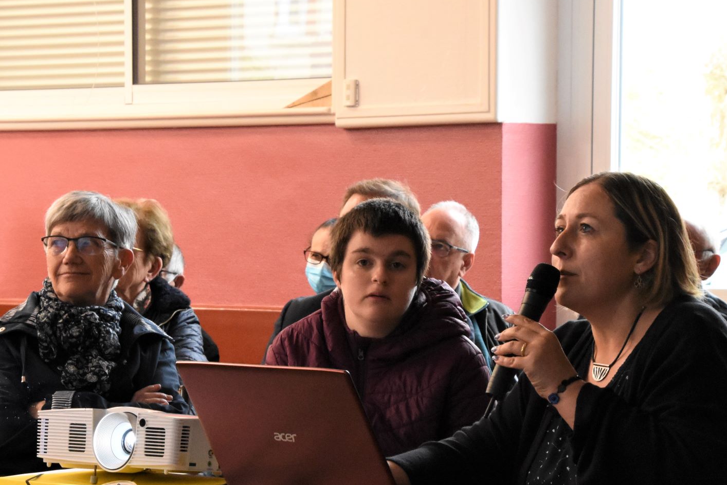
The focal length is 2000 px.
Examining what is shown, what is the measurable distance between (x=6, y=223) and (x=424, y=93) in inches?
96.2

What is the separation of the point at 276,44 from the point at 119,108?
2.66 ft

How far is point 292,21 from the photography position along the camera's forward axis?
8399mm

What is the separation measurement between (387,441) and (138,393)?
1045mm

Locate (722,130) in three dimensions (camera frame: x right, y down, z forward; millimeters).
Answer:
(1351, -420, 7511)

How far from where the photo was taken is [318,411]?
8.99 ft

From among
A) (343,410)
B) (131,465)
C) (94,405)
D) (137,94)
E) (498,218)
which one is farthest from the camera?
(137,94)

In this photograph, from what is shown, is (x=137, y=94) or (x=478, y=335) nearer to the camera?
(x=478, y=335)

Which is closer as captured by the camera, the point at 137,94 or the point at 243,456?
the point at 243,456

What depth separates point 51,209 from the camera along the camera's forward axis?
557 cm

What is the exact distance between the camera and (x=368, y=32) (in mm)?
7692

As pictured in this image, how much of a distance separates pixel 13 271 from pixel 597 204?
5490 millimetres

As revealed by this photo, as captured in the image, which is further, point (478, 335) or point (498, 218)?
point (498, 218)

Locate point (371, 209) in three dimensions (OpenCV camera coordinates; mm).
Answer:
(20, -79, 4728)

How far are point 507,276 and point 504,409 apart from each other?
3.41m

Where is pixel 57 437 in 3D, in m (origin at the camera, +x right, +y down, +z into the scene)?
(-0.53, 0.34, 3.44)

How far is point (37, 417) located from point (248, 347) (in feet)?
9.65

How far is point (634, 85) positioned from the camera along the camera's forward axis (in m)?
7.78

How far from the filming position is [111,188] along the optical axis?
342 inches

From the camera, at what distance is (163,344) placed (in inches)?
221

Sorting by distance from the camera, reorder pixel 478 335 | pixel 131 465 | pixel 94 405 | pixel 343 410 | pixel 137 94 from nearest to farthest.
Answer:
1. pixel 343 410
2. pixel 131 465
3. pixel 94 405
4. pixel 478 335
5. pixel 137 94

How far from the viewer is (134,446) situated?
3311 millimetres

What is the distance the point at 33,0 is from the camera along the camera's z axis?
30.6ft
